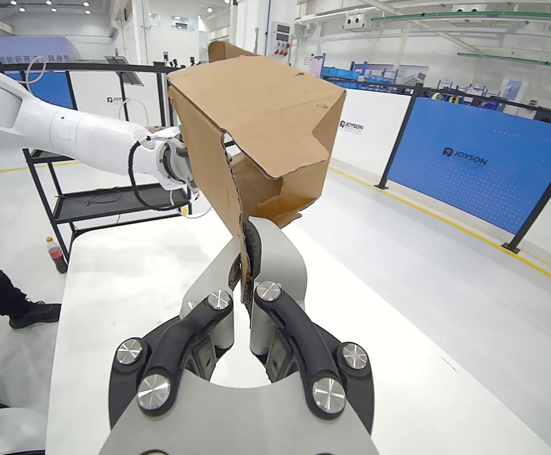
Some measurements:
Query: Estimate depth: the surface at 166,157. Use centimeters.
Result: About 31.5 cm from the camera.
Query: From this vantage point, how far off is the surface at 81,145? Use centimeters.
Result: Estimated at 34.0 cm.
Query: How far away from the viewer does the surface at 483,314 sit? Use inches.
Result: Roughly 60.0 in from the viewpoint.
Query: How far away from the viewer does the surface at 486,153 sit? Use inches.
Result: The surface at 486,153 sits about 93.0 in away.
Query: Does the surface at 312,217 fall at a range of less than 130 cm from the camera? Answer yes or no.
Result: No
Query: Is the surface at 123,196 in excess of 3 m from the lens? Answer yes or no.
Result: No
